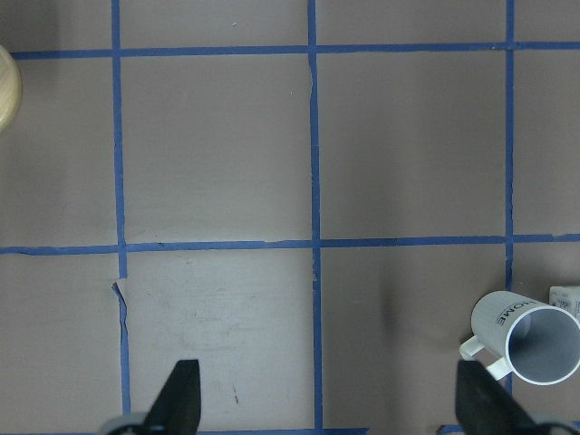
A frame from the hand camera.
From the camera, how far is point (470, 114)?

Around 51.8 cm.

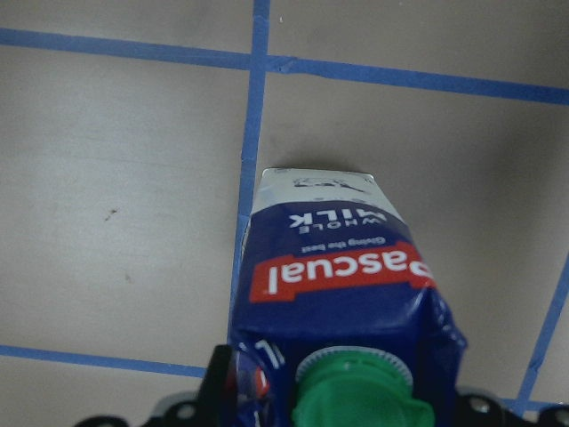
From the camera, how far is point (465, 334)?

Around 31.7 cm.

